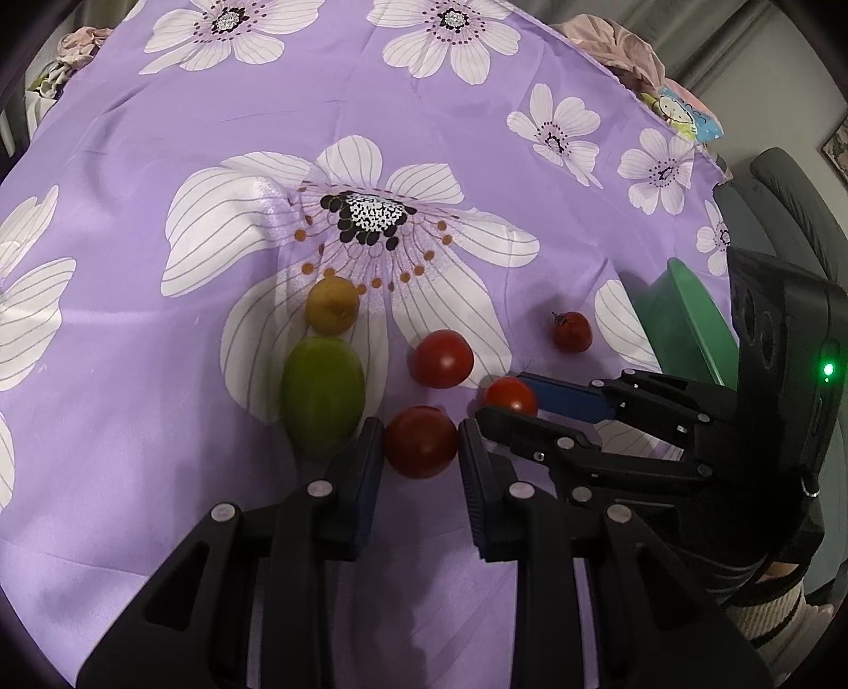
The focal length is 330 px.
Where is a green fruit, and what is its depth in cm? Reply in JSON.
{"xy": [322, 391], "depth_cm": 10.9}
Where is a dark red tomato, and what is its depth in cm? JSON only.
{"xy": [419, 441], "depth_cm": 10.9}
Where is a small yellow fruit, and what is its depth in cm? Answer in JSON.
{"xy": [334, 300], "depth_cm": 13.7}
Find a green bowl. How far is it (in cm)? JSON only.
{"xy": [690, 336], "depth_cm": 18.7}
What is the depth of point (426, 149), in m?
0.268
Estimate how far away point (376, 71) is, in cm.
31.9
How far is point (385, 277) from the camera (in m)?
0.174
